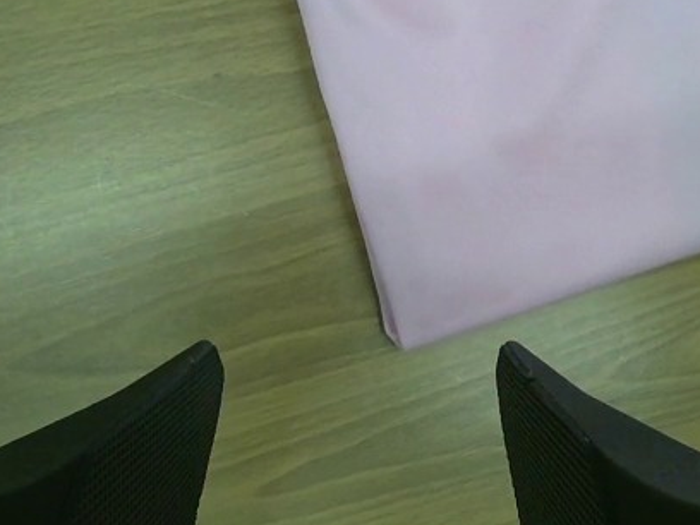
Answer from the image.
**In this picture, the pale cloth at column 603, row 67 is left of the gripper or right?**
right

**I need the approach-axis distance from the fingertips to the pale cloth at column 603, row 67. Roughly is fine.**
125 mm

